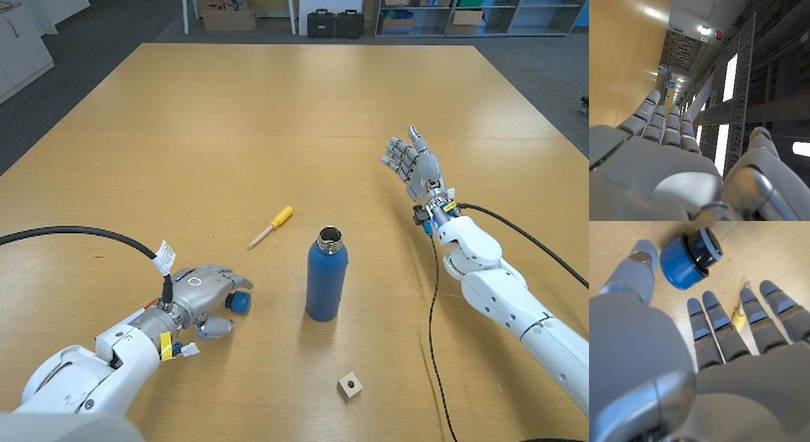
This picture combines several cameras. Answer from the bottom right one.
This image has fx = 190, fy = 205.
Could a parallel gripper set to 11 centimetres close around the cap near (x=689, y=257)? True or false?
true
distance camera the cap near (x=689, y=257)
Use centimeters. A rough figure will do.
Depth: 17 centimetres.
